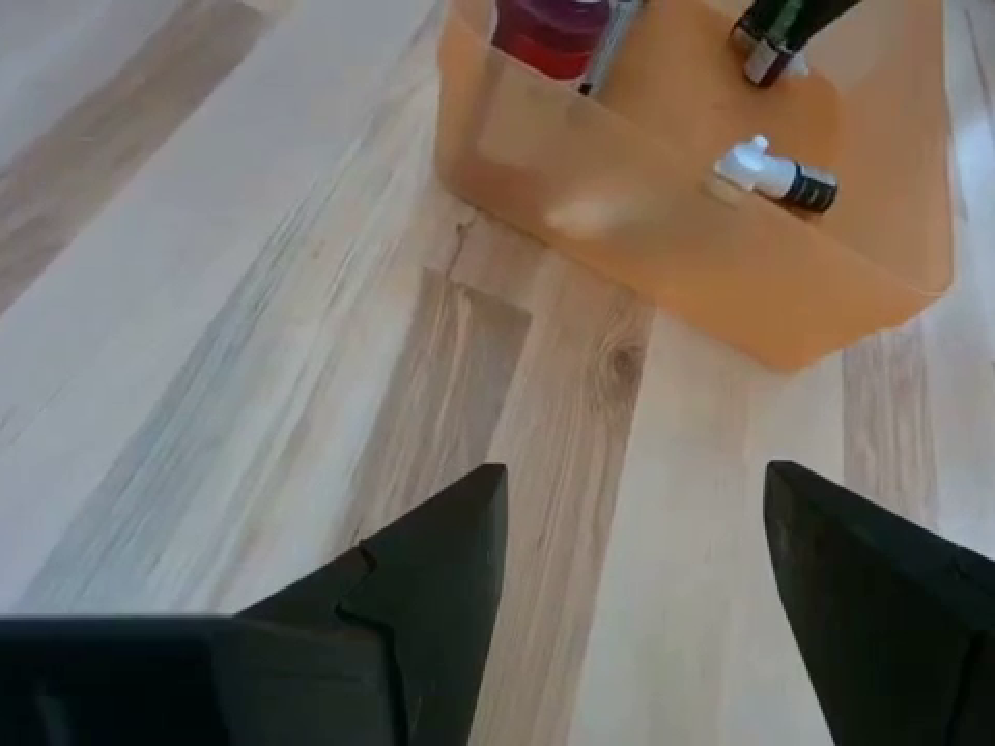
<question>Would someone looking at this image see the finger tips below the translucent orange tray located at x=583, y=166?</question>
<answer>yes</answer>
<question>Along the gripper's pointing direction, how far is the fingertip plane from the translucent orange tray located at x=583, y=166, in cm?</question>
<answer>12.9 cm</answer>
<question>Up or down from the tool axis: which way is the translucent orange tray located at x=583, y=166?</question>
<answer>up</answer>
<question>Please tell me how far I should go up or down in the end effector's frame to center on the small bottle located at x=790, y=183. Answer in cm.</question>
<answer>3.5 cm up</answer>
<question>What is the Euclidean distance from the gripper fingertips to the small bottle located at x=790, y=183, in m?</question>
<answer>0.243 m</answer>
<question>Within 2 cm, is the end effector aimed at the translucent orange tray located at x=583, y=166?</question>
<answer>no</answer>
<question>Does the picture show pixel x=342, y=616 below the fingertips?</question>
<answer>yes</answer>
